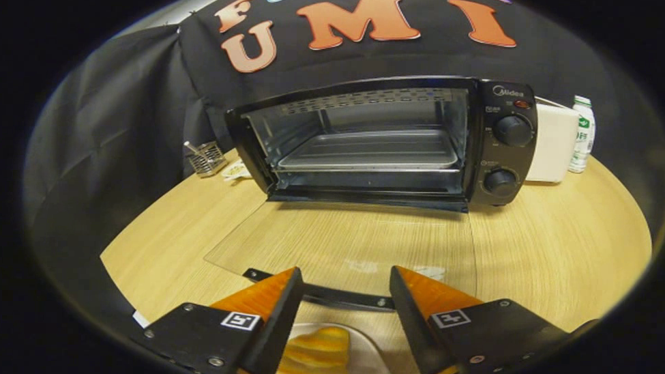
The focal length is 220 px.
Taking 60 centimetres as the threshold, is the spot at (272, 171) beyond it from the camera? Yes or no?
No.
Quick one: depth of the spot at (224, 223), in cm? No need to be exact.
Approximately 35 centimetres.
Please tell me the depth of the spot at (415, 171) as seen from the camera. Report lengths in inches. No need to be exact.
Approximately 9 inches.
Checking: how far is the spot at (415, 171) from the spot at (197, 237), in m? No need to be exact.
Approximately 0.37 metres.
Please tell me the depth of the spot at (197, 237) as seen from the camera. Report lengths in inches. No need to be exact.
Approximately 13 inches.
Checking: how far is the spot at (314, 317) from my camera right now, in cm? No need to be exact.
Approximately 17 centimetres.
